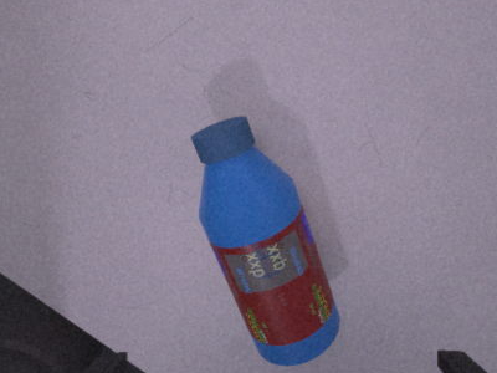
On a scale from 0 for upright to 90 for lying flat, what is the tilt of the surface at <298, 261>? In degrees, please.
around 49 degrees

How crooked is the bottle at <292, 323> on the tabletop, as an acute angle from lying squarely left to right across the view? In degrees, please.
around 70 degrees

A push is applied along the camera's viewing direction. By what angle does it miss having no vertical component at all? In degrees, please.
around 67 degrees

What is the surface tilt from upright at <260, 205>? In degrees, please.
around 55 degrees

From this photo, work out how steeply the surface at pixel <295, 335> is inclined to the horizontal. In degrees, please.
around 6 degrees

